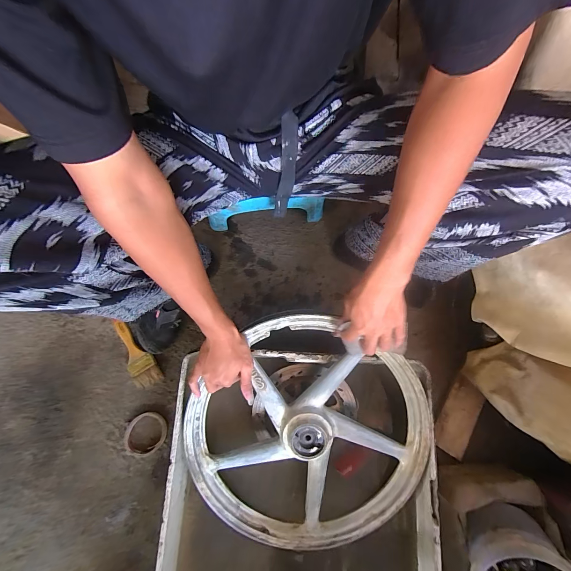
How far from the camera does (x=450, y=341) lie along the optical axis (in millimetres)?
667

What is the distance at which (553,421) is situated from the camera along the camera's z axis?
0.477 metres

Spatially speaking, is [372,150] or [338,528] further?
[338,528]

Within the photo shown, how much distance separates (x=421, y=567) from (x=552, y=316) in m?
0.509

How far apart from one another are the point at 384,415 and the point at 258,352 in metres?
0.334

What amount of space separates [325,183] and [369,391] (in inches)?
19.05

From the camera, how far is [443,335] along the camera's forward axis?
26.51 inches

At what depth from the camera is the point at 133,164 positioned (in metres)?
0.268

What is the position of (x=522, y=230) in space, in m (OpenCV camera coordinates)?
(0.287, -0.067, 0.344)

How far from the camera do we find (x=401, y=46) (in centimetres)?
71.2

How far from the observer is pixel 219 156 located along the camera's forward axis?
1.453 ft

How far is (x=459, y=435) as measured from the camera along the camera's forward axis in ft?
2.095

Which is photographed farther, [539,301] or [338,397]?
[338,397]

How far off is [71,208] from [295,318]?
341 mm

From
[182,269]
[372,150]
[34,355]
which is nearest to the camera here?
[182,269]

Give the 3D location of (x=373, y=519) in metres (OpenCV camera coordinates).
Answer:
(0.166, 0.442, 0.535)

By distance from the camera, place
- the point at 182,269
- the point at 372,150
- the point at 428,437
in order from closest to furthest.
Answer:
the point at 182,269
the point at 372,150
the point at 428,437

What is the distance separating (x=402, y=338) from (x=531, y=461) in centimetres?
41.9

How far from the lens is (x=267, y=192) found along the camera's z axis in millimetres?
497

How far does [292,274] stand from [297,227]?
0.127 meters

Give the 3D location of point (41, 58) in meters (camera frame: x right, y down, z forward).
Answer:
(-0.165, -0.153, 0.192)

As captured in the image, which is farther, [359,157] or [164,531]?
[164,531]

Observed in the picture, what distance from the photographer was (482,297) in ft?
1.862
